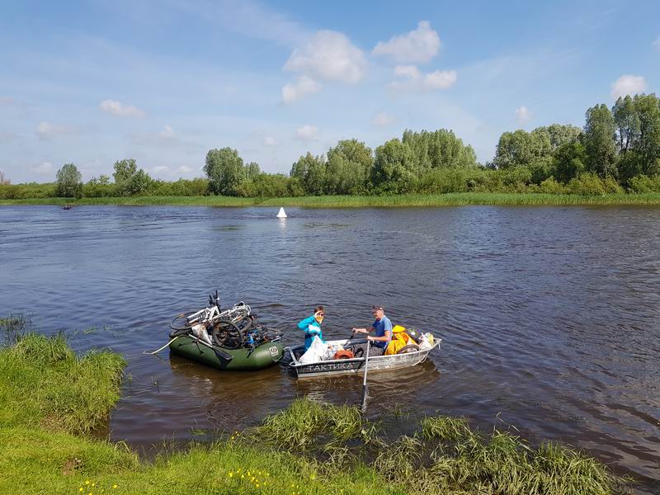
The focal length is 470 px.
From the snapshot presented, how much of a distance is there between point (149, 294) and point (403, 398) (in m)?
12.8

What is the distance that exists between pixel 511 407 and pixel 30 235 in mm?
44762

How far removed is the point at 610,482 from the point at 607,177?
72654mm

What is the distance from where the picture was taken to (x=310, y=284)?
2066 cm

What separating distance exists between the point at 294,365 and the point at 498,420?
444 cm

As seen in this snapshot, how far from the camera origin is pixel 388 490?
604 cm

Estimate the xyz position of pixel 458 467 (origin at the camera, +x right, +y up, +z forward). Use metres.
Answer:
(1.90, -3.26, 6.96)

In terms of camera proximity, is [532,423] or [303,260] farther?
[303,260]

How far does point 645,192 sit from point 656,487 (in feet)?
219

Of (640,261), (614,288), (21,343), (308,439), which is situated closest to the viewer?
(308,439)

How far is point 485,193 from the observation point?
73.0 metres

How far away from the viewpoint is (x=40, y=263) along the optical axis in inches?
1062

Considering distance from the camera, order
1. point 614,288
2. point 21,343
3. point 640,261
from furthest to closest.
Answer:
1. point 640,261
2. point 614,288
3. point 21,343

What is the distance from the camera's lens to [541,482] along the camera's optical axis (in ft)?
21.6

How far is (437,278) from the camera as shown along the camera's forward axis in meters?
21.4

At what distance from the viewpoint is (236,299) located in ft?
60.1

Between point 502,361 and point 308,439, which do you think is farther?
point 502,361

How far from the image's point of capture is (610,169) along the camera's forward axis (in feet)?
231

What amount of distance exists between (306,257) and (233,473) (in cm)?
2229

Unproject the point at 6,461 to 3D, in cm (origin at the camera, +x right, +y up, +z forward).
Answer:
(-396, -262, 575)

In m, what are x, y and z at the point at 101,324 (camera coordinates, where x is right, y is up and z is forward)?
(-7.28, -2.46, 14.99)

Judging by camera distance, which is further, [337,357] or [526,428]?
[337,357]

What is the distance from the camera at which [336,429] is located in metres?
8.21
